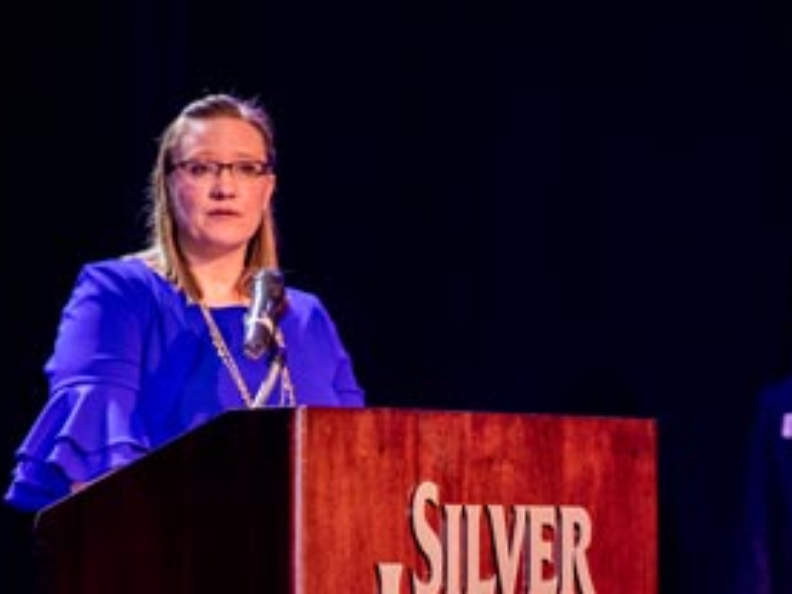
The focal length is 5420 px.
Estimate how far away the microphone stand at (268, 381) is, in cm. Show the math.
Edge pixels: (279, 345), (252, 408)
Physical span across the line of sight ~ 8.6 cm
Apparent span = sqrt((279 - 252)**2 + (408 - 345)**2) = 69 px
Distance = focal length * physical span / apparent span = 5420 * 8.6 / 69 = 675.5 cm
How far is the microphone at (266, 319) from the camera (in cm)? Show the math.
Edge pixels: (270, 268), (255, 358)
Physical span across the line of sight ~ 11.1 cm
Apparent span = sqrt((270 - 255)**2 + (358 - 268)**2) = 91 px
Distance = focal length * physical span / apparent span = 5420 * 11.1 / 91 = 661.1 cm
